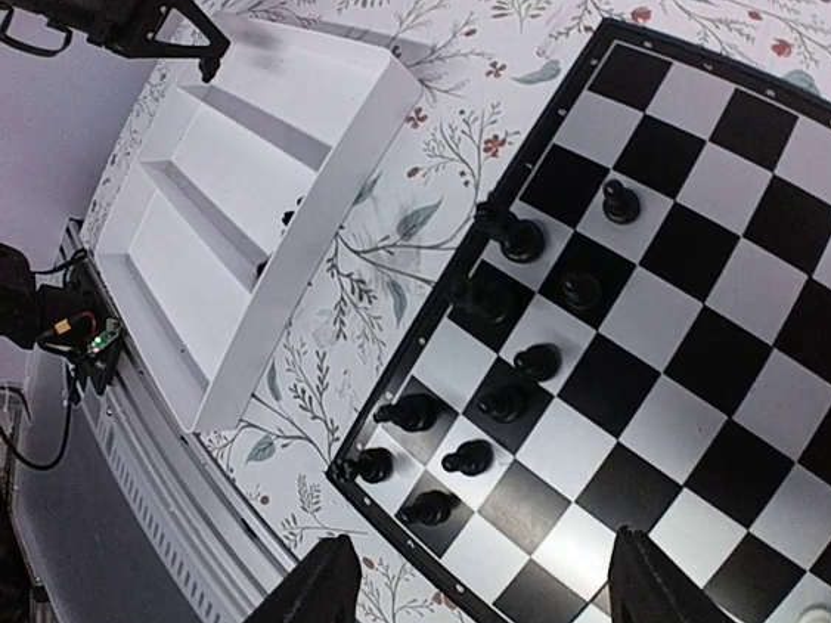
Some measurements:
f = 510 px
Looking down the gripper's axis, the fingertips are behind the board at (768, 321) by 0.088 meters.
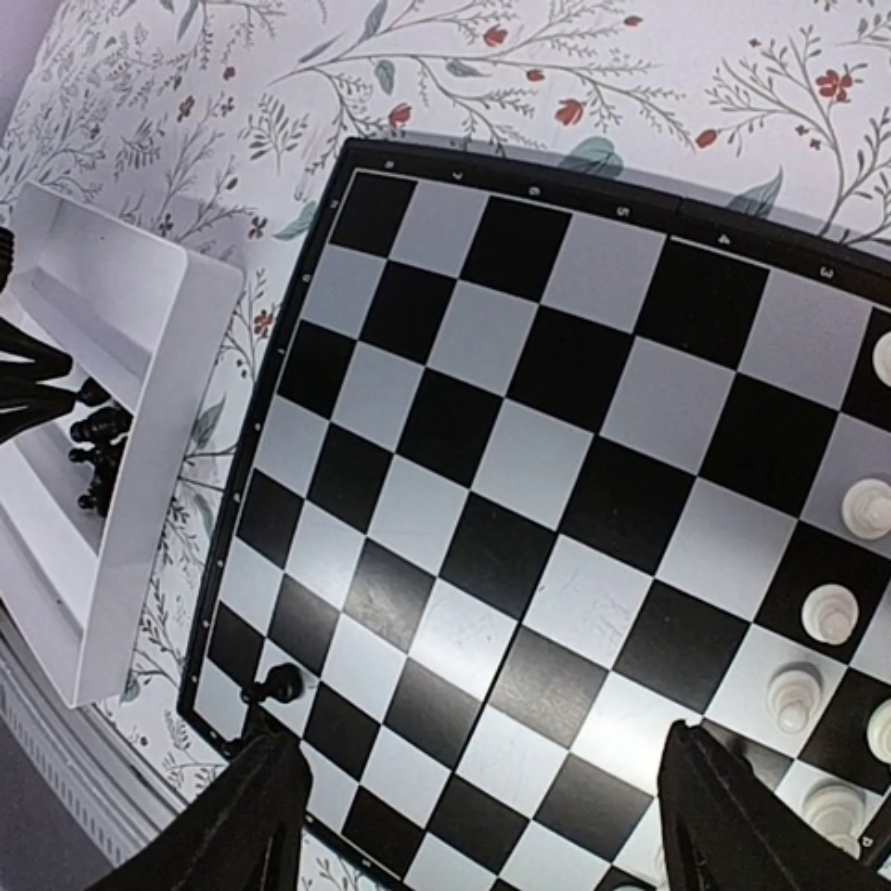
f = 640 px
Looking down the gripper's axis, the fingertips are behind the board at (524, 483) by 0.108 meters.
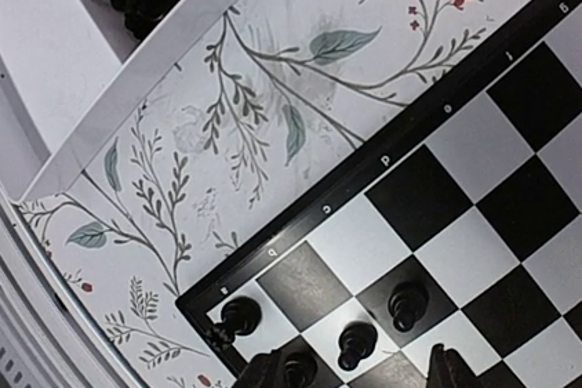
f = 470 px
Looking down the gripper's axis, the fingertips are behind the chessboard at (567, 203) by 0.081 meters.
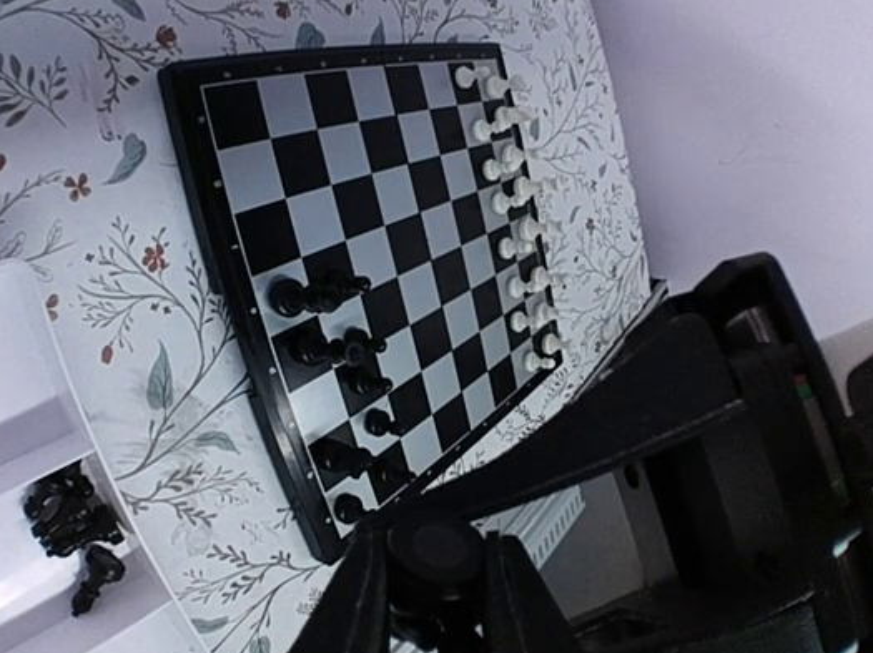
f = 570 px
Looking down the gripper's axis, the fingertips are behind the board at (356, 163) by 0.250 meters.
